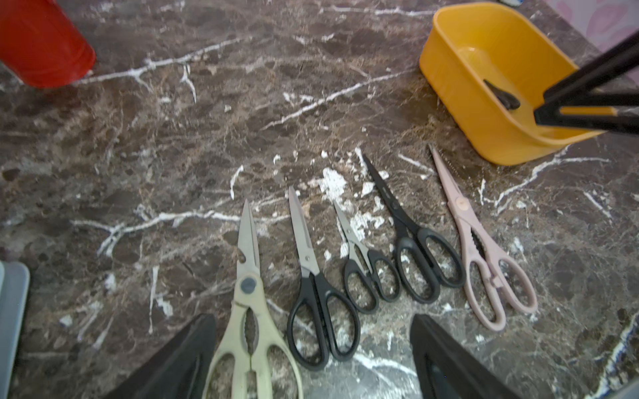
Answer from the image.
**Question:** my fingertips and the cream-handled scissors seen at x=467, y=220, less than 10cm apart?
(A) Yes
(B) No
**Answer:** B

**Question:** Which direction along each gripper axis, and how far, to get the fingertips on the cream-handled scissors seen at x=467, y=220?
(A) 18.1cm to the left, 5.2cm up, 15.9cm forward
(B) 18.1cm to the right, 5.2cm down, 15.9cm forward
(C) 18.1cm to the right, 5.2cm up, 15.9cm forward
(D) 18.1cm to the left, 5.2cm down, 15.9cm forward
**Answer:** B

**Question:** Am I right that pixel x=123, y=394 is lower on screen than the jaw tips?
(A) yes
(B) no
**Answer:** A

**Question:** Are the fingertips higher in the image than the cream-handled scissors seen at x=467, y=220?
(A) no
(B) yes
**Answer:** A

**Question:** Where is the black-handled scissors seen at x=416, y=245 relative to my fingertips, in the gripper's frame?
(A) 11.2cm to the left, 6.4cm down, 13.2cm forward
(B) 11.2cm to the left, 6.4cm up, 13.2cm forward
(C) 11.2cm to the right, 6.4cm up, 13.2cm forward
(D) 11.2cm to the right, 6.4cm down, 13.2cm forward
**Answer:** D

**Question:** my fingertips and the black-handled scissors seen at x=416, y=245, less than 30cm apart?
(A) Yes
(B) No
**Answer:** A

